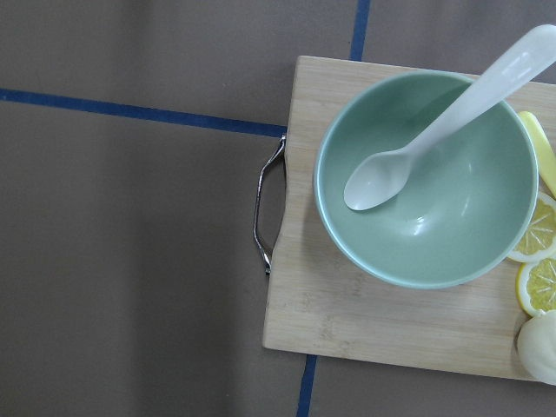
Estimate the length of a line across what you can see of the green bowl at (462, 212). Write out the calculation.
Actual size ≈ 13.5 cm
Edge pixels: (334, 120), (517, 241)
Size in the image = √((517 − 334)² + (241 − 120)²) = 219 px
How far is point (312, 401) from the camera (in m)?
0.346
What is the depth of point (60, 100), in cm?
33.8
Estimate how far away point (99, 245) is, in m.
0.344
